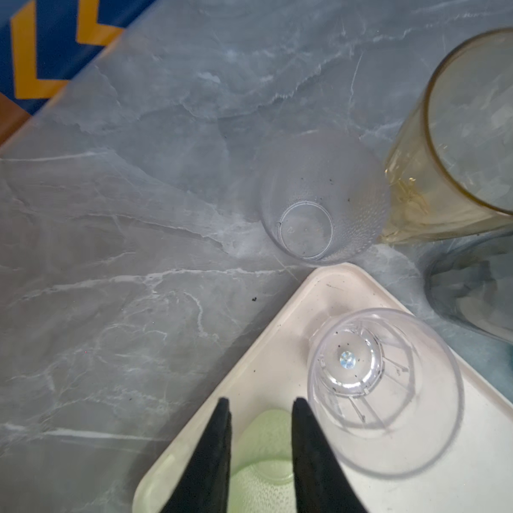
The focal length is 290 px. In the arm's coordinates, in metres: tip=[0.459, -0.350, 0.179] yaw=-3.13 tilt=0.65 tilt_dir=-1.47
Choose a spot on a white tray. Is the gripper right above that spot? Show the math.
White tray: at (504, 469)
Spot straight below the gripper: (270, 349)
Error right in the picture ≈ 0.186 m
Error up in the picture ≈ -0.085 m
Picture right, in the arm's axes = (cos(yaw), sin(yaw)) = (cos(-3.13), sin(-3.13)) = (-1.000, -0.012)
Picture up, in the arm's axes = (-sin(yaw), cos(yaw)) = (0.012, -1.000)
Move = error right × picture right + error up × picture up = 0.186 × (-1.000, -0.012) + (-0.085) × (0.012, -1.000) = (-0.187, 0.083) m
Goal = tip + move = (0.459, -0.350) + (-0.187, 0.083) = (0.272, -0.267) m
Length of the move = √((-0.187)² + 0.083²) = 0.205 m
Lined up (within 0.02 m)? 0.205 ≥ 0.02, so no
